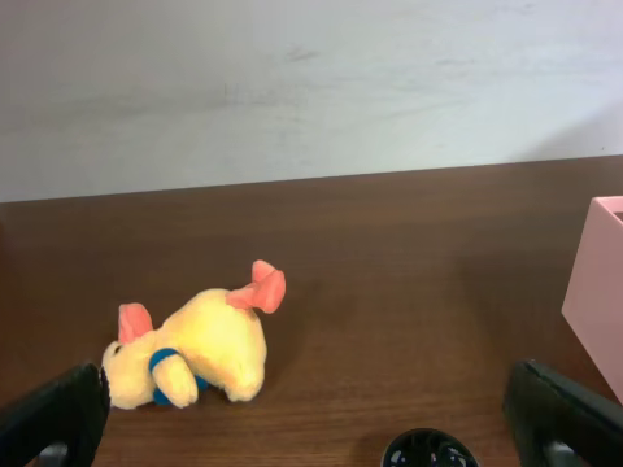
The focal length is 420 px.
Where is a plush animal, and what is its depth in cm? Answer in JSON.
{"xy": [205, 349], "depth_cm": 28.3}
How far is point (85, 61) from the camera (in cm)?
55.4
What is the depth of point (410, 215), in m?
0.499
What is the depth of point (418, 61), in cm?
53.9
